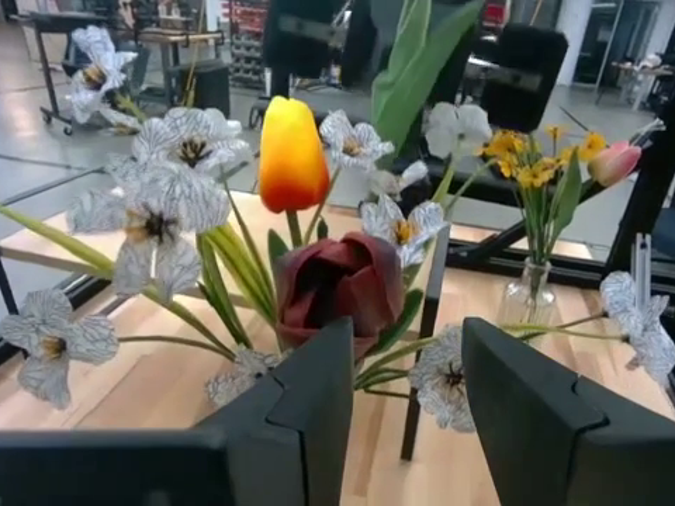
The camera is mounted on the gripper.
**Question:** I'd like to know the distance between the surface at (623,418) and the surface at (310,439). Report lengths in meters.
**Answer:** 0.042 meters

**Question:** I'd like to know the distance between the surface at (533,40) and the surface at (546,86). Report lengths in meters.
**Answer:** 0.029 meters

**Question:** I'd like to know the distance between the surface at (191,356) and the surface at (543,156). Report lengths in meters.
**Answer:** 0.449 meters

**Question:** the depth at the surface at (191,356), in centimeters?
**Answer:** 53.4 centimeters

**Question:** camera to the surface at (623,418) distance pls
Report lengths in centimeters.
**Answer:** 5.8 centimeters

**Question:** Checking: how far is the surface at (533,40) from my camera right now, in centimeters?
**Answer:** 26.6 centimeters

